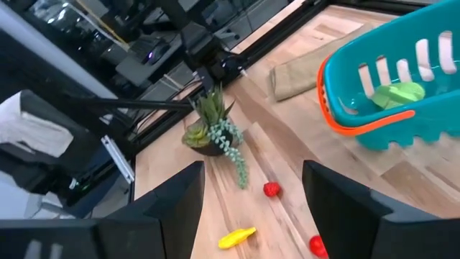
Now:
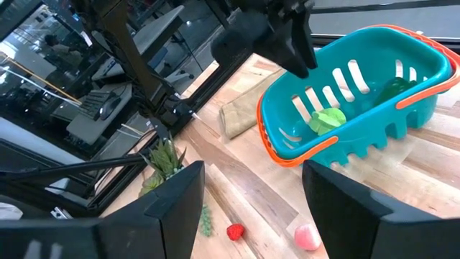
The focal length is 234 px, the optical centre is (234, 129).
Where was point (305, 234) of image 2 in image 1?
hidden
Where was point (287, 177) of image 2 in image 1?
[335, 148]
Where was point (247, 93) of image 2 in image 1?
[303, 57]
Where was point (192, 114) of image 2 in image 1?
[241, 70]
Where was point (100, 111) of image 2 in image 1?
[150, 56]
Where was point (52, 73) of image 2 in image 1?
[105, 14]
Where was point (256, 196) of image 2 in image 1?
[298, 160]
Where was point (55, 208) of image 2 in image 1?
[105, 136]
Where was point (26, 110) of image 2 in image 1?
[79, 48]
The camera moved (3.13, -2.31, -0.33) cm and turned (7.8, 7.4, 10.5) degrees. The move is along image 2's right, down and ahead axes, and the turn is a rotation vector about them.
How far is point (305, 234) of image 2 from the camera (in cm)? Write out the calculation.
Match in image 1: hidden, so can't triangulate
Depth by eye ≈ 28.5 cm
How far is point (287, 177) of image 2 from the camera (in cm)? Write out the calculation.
Match in image 1: (335, 148)
Lens distortion: small
With the camera's turn undone = (335, 148) rotated by (-7.8, -7.4, -10.5) degrees = (307, 163)
Disparity in x = 307 - 287 = 20 px
Pixels from centre = 307 - 234 = 73 px
Depth = (focal length × move right - pixels from centre × move ahead) / disparity = (234 × 3.13 - 73 × (-0.33)) / 20 = (732.42 - (-24.09)) / 20 = 756.51 / 20 = 37.8 cm
